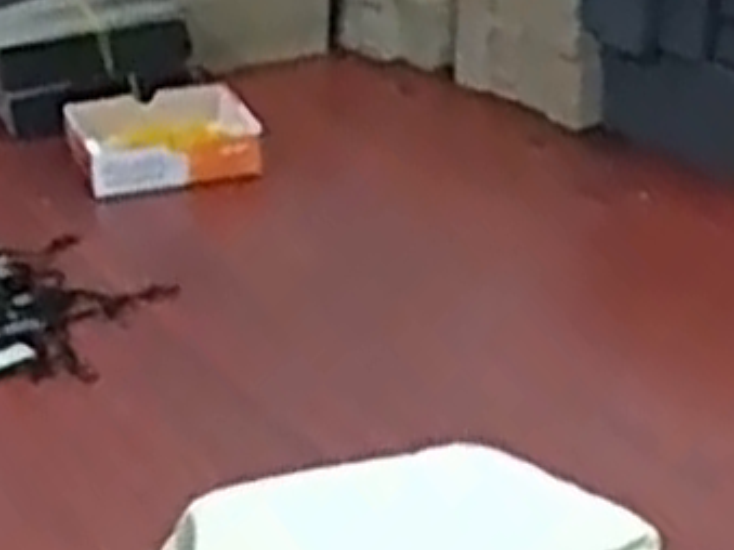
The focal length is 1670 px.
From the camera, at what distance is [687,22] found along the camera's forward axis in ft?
3.274

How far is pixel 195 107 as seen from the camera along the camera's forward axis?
110.6 cm

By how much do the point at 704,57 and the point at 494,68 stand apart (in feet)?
0.732

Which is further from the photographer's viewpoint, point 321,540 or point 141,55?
point 141,55

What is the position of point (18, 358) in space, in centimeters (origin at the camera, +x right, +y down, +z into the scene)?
(-17.4, 4.1, 82.0)

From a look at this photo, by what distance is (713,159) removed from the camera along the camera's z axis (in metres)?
1.054

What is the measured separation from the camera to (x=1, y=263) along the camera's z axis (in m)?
0.882

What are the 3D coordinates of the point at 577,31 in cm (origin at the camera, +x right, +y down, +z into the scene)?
(13.4, -15.6, 109.4)

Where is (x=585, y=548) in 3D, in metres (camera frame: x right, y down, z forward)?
(0.068, 0.086, 0.525)

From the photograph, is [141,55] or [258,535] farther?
[141,55]

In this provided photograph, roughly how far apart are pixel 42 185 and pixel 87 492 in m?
0.261

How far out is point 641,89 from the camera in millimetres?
1059

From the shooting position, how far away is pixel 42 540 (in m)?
0.885

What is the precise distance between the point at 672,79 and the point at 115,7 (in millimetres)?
388

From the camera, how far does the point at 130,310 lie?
876 mm

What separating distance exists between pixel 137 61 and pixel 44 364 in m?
0.349

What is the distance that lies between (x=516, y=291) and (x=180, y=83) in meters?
0.279

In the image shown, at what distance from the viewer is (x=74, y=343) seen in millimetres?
841

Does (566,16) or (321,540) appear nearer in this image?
(321,540)

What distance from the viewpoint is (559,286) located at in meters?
1.021

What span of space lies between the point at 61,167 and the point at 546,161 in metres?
0.319
